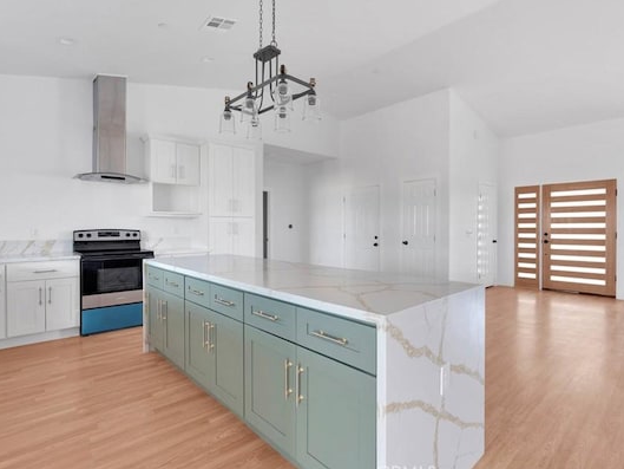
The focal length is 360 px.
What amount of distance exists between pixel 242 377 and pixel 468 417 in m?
1.18

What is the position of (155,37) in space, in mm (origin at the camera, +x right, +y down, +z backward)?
(-1566, -1965, -3585)

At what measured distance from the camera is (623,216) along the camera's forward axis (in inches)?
243

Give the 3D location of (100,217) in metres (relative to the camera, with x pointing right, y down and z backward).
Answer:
(-2.67, -0.21, -4.57)

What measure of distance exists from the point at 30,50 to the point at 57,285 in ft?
7.84

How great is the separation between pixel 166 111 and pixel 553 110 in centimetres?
616

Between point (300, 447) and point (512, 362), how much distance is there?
2389mm

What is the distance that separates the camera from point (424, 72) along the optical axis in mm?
5144

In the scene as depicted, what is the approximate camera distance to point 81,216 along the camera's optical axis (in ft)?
14.6

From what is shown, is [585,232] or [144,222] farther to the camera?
[585,232]

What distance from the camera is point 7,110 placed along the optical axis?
4055mm

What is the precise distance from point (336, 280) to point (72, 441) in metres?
1.74

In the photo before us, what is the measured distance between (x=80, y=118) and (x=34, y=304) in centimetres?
228

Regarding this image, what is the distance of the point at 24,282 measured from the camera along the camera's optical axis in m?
3.64

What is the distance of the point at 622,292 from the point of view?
619 cm

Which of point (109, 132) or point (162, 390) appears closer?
point (162, 390)

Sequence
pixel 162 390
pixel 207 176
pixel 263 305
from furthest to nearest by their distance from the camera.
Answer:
pixel 207 176 → pixel 162 390 → pixel 263 305

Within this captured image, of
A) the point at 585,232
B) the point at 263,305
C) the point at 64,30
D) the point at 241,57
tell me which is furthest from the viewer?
the point at 585,232

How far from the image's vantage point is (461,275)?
617 cm

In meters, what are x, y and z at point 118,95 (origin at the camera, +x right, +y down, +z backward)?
(-2.41, -1.73, -4.47)

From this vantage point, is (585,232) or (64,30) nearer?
(64,30)

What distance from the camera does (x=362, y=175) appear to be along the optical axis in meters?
7.11

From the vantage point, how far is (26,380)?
285 cm
